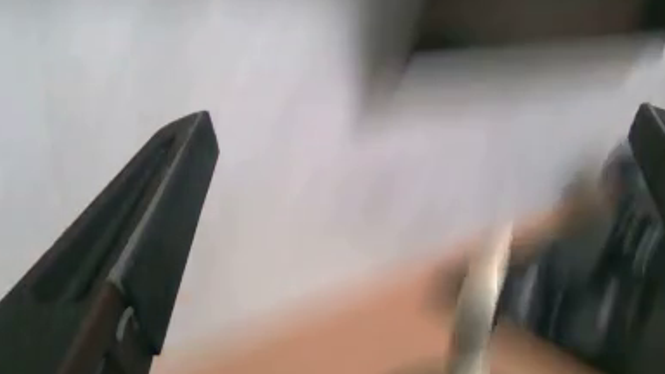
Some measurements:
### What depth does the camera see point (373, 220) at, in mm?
I'd estimate 1014 mm.

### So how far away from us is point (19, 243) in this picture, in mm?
Close to 687 mm.

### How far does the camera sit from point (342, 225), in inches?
I'd say 38.2 in.

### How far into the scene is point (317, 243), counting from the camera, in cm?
About 95.2 cm.

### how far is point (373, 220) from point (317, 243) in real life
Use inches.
About 4.7 in apart.

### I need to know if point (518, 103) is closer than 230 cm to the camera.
Yes

